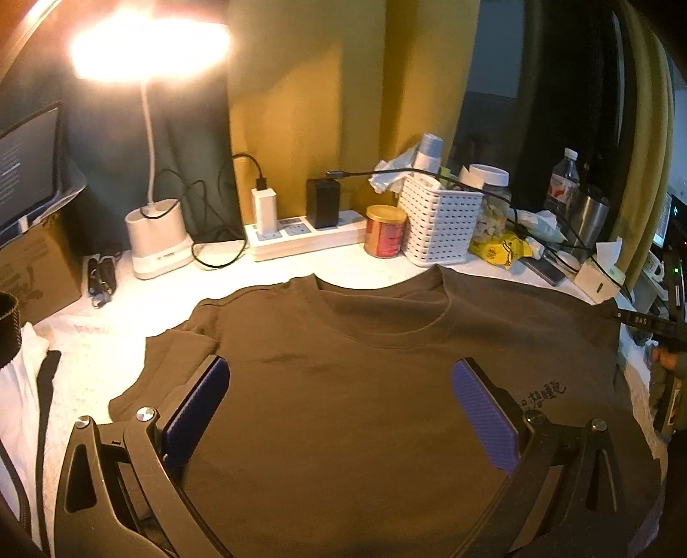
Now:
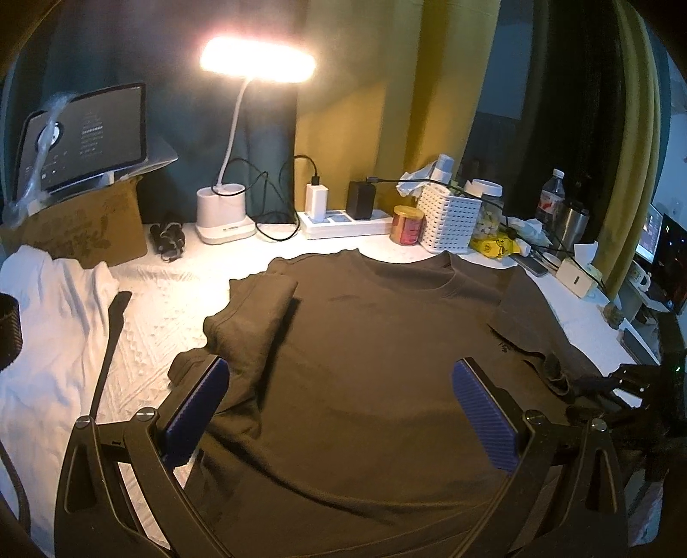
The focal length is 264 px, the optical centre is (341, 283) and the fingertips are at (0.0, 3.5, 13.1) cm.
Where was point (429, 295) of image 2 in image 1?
[412, 339]
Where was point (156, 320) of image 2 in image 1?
[78, 391]
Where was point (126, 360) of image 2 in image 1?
[55, 439]
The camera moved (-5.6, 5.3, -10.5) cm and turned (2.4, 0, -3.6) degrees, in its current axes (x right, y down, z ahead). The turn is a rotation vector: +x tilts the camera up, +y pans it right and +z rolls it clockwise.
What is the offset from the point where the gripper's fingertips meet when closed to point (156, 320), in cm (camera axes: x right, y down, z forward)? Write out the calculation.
In image 1: (78, 391)
Lens distortion: too large to triangulate
Estimated depth ≈ 24.2 cm
Right of the camera ≈ -21.0 cm
Down from the camera ≈ 4.2 cm
Offset = (right, down, depth) - fingertips = (-21.0, 4.2, 24.2) - (0.0, 3.5, 13.1) = (-21.0, 0.7, 11.1) cm
Between the fingers? no
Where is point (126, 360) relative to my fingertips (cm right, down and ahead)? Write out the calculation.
In image 1: (55, 439)
Lens distortion: too large to triangulate
Estimated depth ≈ 19.0 cm
Right of the camera ≈ -21.7 cm
Down from the camera ≈ 7.7 cm
Offset = (right, down, depth) - fingertips = (-21.7, 7.7, 19.0) - (0.0, 3.5, 13.1) = (-21.7, 4.2, 5.9) cm
Between the fingers? no
